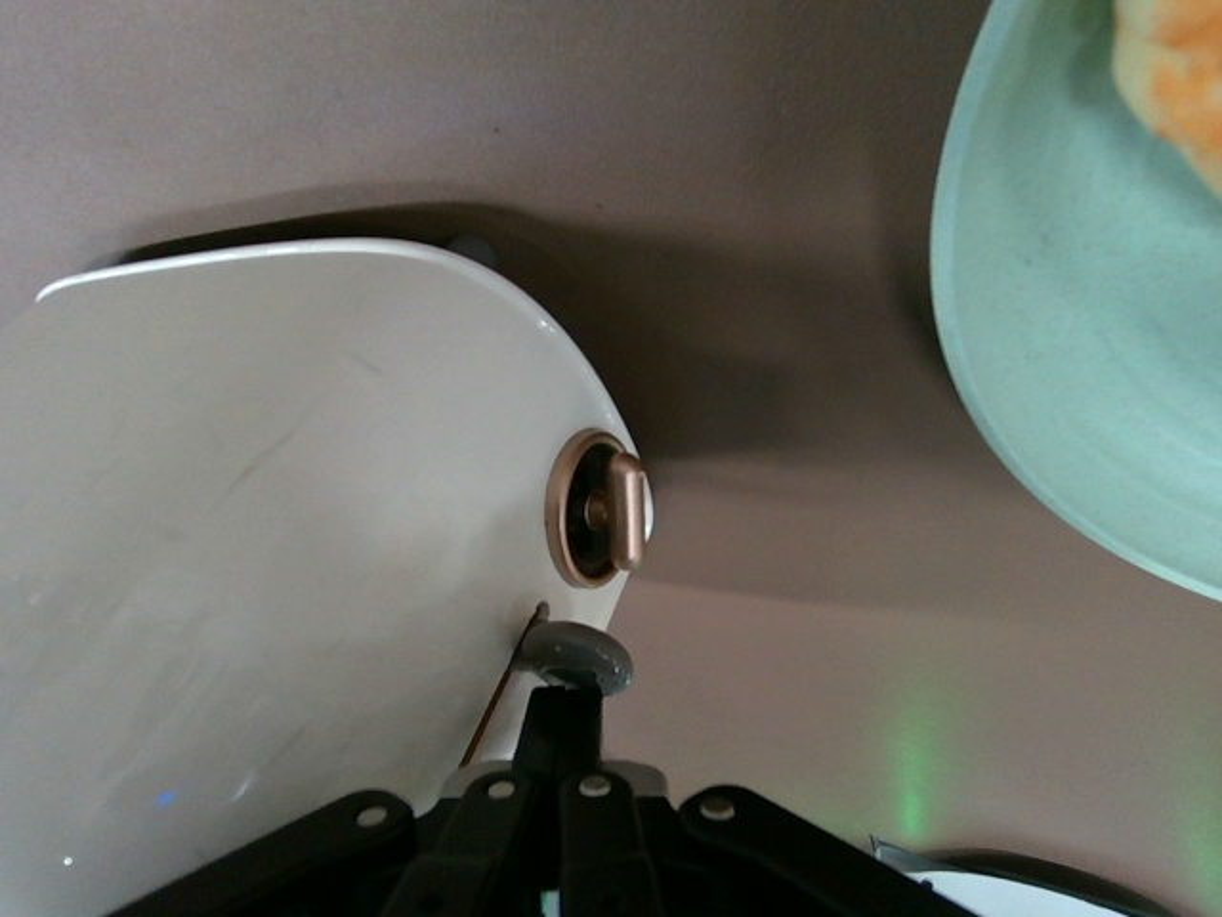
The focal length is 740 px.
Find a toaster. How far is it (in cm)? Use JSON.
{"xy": [287, 553], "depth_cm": 12.9}
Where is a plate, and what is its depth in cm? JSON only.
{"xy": [1070, 342], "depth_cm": 14.3}
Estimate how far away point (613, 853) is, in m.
0.087
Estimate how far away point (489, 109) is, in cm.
15.9
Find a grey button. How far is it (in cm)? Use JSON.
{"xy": [581, 656], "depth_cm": 15.1}
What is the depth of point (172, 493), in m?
0.134
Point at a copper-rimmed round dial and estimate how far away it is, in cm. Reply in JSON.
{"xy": [604, 505], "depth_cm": 18.3}
